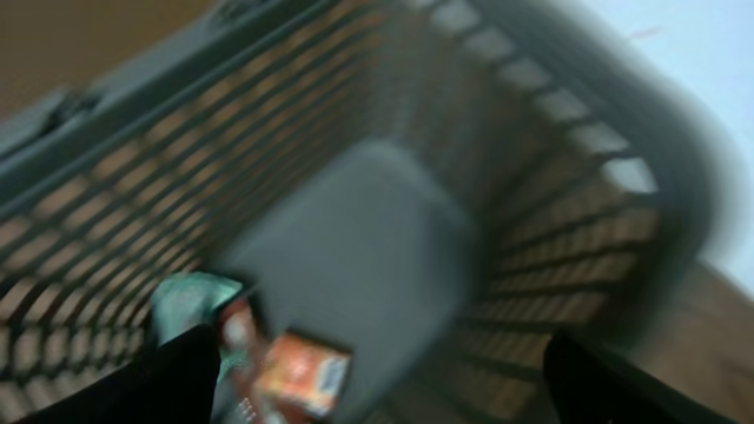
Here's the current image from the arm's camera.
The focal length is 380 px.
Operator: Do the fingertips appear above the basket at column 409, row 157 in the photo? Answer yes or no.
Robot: no
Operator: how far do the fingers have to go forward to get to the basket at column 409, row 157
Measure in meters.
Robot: 0.383 m
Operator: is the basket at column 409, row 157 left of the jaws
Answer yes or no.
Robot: no
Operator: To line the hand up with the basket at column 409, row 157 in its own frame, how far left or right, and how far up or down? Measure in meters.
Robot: 0.037 m right and 0.074 m down
